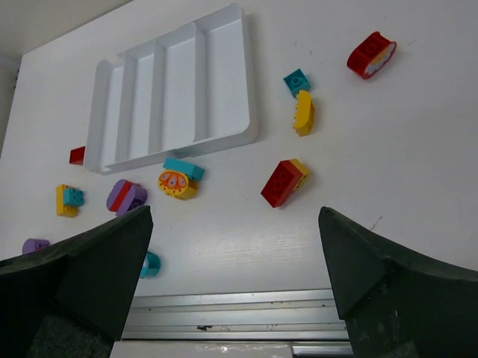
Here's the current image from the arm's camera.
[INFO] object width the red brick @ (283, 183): 1.4 in.
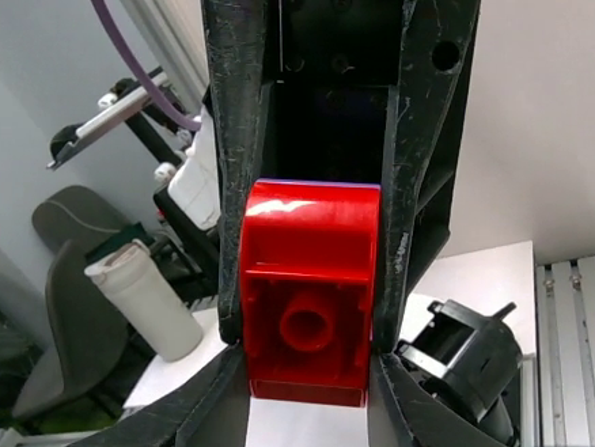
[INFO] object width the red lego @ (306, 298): 1.2 in.
